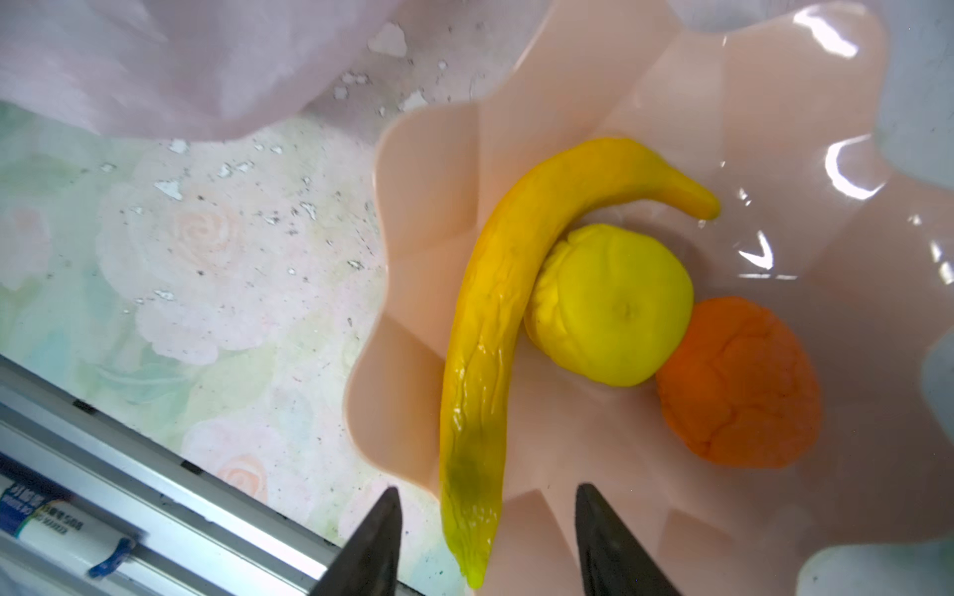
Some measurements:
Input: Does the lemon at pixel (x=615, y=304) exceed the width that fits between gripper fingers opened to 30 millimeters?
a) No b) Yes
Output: b) Yes
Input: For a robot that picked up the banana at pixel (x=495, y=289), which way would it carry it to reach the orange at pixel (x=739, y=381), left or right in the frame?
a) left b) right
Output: b) right
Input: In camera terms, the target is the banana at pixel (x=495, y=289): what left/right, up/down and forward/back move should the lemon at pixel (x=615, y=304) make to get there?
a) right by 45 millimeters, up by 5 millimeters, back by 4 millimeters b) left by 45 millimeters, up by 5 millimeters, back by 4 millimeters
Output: b) left by 45 millimeters, up by 5 millimeters, back by 4 millimeters
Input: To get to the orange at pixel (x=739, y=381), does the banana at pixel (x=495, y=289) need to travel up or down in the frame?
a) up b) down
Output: b) down
